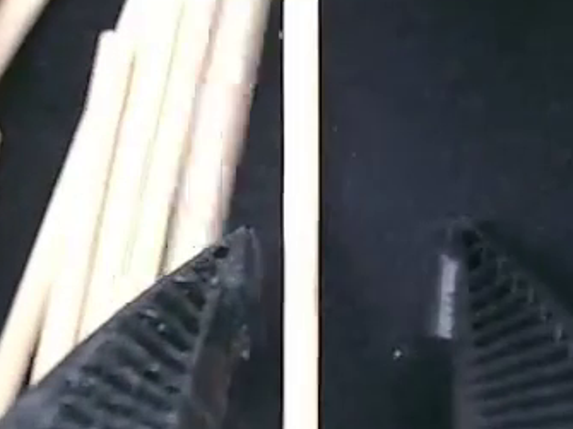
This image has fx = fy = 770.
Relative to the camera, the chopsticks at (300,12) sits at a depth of 13 centimetres.
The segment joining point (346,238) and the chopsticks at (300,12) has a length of 4 centimetres.
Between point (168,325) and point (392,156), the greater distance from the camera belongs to point (392,156).
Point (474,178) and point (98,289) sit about 7 centimetres from each other.
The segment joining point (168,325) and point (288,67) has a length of 5 centimetres.
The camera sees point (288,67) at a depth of 13 centimetres.
